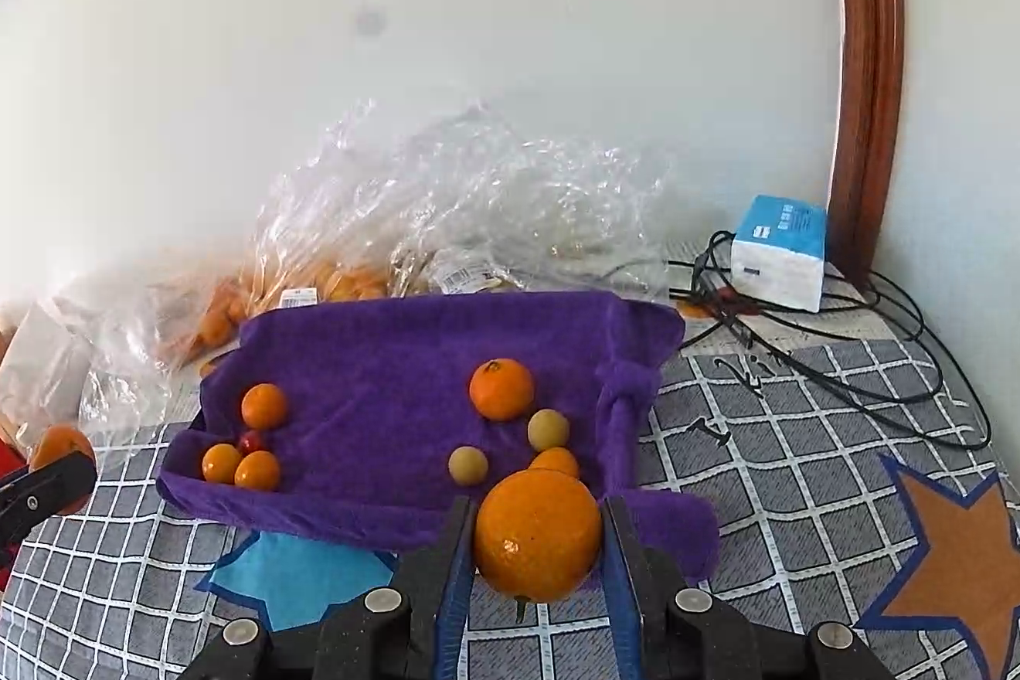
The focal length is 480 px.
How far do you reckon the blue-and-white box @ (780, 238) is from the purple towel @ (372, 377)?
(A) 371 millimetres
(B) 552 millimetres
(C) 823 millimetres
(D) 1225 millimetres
A
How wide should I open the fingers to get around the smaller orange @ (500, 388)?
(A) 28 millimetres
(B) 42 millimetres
B
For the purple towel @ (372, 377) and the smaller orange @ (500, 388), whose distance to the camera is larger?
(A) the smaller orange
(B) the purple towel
B
